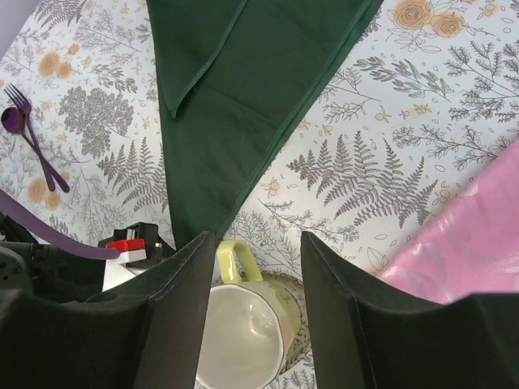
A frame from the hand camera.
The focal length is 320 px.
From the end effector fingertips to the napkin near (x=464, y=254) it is 235 millimeters.
